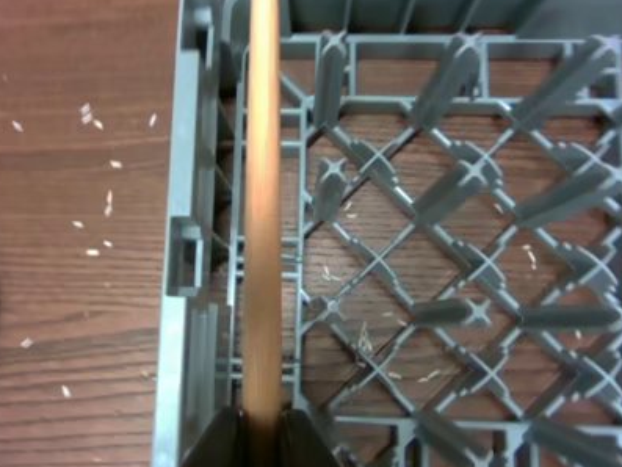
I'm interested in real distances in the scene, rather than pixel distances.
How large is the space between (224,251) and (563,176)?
0.619ft

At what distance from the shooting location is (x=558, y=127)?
0.971 ft

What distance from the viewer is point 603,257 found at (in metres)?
0.275

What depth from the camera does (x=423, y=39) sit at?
28.5 centimetres

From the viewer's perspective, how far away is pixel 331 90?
0.239 meters

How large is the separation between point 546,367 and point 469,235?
0.078m

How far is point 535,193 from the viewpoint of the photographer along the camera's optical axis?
0.953 feet

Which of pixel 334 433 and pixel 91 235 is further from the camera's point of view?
pixel 91 235

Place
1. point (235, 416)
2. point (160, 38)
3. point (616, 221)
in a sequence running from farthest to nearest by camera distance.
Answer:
point (160, 38), point (616, 221), point (235, 416)

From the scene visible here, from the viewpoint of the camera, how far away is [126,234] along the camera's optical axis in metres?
0.283

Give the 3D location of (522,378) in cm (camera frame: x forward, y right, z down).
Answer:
(27.1, 10.8, 7.5)

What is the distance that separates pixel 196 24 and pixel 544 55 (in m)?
0.196

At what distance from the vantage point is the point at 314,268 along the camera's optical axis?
0.919ft

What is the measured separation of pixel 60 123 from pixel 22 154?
29 millimetres

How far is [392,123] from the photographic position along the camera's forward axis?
29.5cm

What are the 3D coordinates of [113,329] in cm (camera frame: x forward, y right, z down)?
(27.3, -11.1, 5.4)

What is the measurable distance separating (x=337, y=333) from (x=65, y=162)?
0.615 feet

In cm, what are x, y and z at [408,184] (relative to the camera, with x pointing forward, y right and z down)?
(29.1, 5.3, -2.7)

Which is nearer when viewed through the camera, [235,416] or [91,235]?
[235,416]

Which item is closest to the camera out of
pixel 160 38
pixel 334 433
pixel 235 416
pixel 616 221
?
pixel 235 416

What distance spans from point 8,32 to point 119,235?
15.4 cm

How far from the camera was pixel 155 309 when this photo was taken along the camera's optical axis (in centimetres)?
27.6
